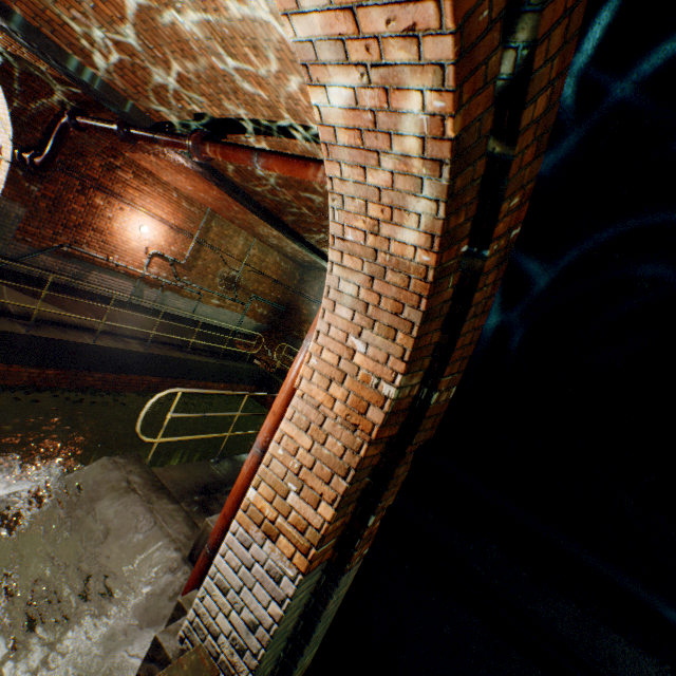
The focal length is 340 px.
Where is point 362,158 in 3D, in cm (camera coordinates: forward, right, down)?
(160, 12, -85)

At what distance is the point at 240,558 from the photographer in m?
2.38

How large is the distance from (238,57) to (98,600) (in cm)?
492

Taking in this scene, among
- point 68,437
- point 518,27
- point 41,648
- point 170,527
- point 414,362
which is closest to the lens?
point 518,27

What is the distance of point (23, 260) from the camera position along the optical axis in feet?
26.6

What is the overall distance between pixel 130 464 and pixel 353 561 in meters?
3.27

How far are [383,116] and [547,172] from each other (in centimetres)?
96

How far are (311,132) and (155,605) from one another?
4.86 metres

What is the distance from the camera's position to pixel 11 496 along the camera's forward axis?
3.43 metres

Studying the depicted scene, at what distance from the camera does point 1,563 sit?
2854 millimetres

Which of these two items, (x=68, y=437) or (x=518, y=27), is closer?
(x=518, y=27)

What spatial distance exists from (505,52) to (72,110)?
794 centimetres

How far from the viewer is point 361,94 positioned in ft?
4.48

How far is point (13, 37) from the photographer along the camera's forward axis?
12.7 feet

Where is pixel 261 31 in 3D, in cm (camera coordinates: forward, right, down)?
(255, -58, -232)

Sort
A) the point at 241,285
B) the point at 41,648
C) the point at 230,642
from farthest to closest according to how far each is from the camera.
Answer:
the point at 241,285, the point at 41,648, the point at 230,642

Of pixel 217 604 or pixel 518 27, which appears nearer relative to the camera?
pixel 518 27

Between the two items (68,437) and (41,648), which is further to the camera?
(68,437)

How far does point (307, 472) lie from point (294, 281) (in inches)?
560

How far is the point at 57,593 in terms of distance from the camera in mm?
2816

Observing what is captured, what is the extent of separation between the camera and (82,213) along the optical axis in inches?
340

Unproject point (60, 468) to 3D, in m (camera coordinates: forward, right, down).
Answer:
(8.58, -7.04, 3.31)

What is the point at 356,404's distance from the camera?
2.13 metres
